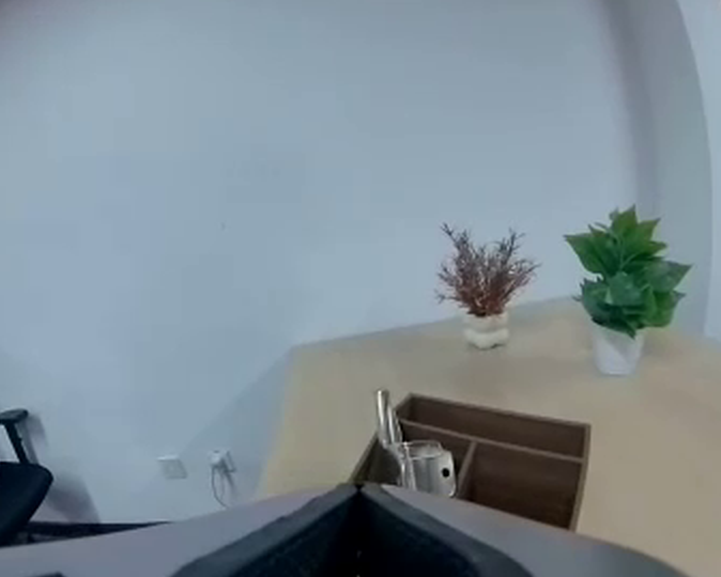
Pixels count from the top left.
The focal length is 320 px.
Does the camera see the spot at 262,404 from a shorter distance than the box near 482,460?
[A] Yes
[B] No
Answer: B
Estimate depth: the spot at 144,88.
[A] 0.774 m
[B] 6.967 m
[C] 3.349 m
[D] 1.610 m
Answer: A
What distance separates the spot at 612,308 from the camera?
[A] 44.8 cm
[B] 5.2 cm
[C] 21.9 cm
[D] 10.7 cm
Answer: A
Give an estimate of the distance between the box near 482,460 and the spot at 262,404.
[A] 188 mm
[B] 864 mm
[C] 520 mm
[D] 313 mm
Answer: B
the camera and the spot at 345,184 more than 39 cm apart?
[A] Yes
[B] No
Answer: A
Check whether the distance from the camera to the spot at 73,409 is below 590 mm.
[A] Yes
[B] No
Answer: B
